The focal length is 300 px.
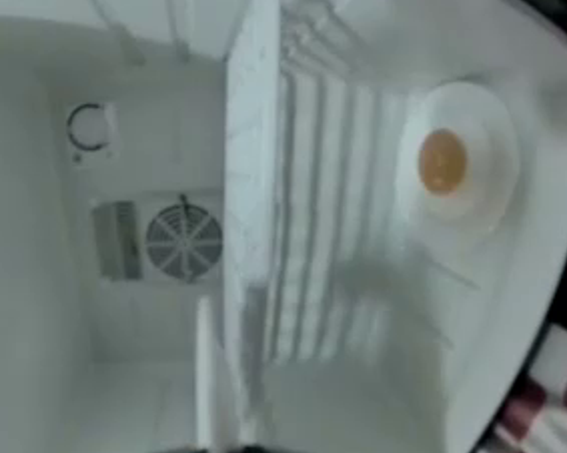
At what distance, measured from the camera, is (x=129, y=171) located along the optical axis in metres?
0.280

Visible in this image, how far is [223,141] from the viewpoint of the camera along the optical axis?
0.983 ft

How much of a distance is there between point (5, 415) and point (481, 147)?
16.93 inches

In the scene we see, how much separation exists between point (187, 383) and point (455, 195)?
1.142 feet

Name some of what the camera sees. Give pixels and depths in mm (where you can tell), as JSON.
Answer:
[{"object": "round fan grille", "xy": [181, 241], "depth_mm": 301}, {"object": "oval lamp", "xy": [455, 165], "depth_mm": 262}, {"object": "white wire shelf", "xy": [277, 181]}]

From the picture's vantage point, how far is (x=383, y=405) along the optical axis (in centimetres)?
31.2

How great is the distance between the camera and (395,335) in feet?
1.133

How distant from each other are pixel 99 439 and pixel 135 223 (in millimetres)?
228

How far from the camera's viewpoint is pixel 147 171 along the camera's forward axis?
0.285 meters

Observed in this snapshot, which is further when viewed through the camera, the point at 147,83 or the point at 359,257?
the point at 359,257

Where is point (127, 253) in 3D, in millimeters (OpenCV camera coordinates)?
(-166, 24, 294)

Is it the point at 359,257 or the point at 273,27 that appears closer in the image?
the point at 273,27

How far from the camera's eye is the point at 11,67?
0.548 feet

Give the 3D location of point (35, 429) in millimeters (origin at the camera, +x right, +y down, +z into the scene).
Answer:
(-205, 161, 157)

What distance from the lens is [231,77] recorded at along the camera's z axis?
0.248 m

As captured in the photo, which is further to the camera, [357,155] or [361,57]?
[357,155]

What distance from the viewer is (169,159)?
0.947ft

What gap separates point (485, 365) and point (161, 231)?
333 millimetres
